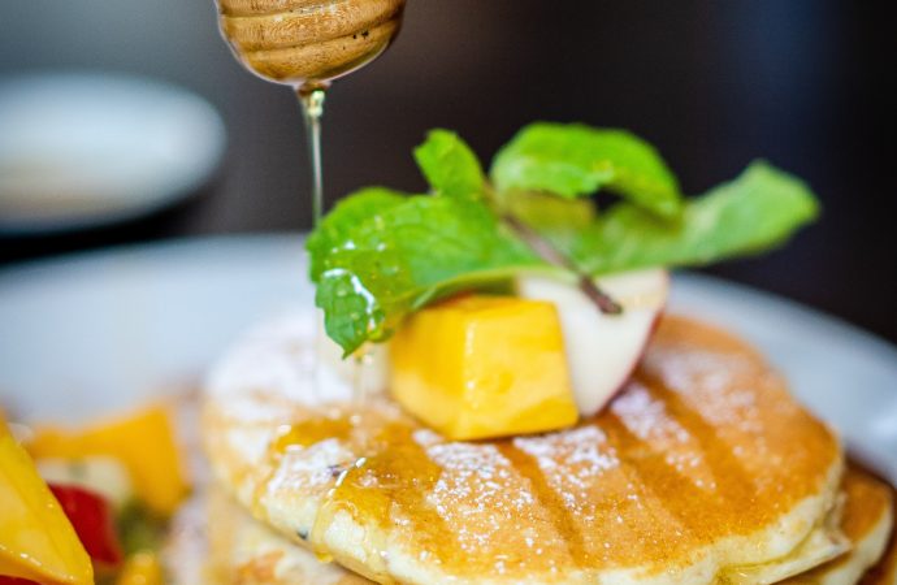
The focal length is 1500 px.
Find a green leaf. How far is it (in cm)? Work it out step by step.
Pixel: (701, 226)
Opposite edges: (568, 252), (813, 198)
Apparent size = √((813 − 568)² + (252 − 198)²) = 251 px
Real size ≈ 3.9 cm
Depth = focal length × real size ÷ apparent size = 1500 × 3.9 ÷ 251 = 23.3 cm
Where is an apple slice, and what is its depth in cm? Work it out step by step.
Pixel: (603, 332)
Opposite edges: (580, 414), (620, 273)
Apparent size = √((620 − 580)² + (414 − 273)²) = 147 px
Real size ≈ 2.0 cm
Depth = focal length × real size ÷ apparent size = 1500 × 2.0 ÷ 147 = 20.4 cm
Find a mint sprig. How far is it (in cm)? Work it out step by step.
Pixel: (533, 225)
Opposite edges: (311, 256), (802, 186)
Apparent size = √((802 − 311)² + (256 − 186)²) = 496 px
Real size ≈ 7.0 cm
Depth = focal length × real size ÷ apparent size = 1500 × 7.0 ÷ 496 = 21.2 cm
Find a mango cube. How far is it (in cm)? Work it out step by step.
Pixel: (484, 368)
Opposite edges: (390, 358), (568, 377)
Apparent size = √((568 − 390)² + (377 − 358)²) = 179 px
Real size ≈ 2.4 cm
Depth = focal length × real size ÷ apparent size = 1500 × 2.4 ÷ 179 = 20.1 cm
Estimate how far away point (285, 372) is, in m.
0.225
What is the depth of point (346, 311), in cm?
19.4
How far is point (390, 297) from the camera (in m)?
0.197
